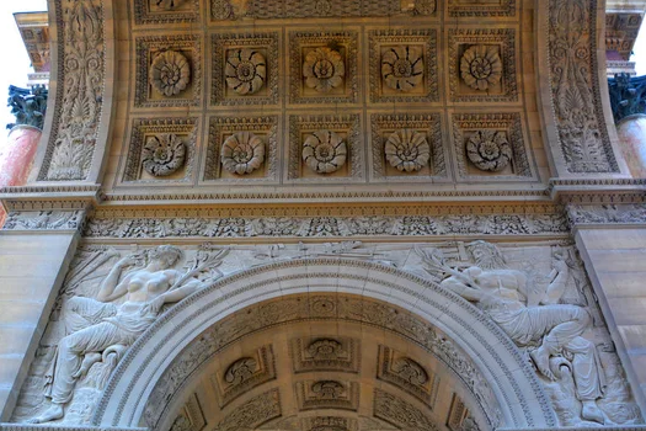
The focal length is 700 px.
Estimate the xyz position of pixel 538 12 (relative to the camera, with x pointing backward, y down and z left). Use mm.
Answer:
(-13227, -3790, -4029)

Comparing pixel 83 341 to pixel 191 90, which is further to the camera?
pixel 191 90

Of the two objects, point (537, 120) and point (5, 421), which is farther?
point (537, 120)

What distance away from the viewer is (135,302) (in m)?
11.0

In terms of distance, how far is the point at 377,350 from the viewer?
12.0 metres

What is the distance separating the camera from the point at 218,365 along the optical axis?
11.5 m

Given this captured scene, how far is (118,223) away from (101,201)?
523mm

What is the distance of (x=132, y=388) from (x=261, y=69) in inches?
261

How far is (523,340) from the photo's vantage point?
413 inches

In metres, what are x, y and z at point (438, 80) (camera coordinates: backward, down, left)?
(-13.61, -2.60, -2.23)

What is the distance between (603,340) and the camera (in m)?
10.6

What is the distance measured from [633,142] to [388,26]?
17.5 ft

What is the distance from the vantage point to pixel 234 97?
13700 millimetres

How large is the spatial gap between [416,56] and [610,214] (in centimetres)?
465

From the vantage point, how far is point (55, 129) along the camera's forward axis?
13.1 metres

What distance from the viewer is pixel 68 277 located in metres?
11.4

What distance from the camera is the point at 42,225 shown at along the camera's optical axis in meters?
11.8

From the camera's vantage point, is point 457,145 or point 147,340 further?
point 457,145

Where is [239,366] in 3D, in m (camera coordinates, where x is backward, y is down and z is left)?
(-11.92, 2.55, 1.42)

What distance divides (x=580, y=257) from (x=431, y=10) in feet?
17.6

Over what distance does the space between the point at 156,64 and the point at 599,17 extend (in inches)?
333
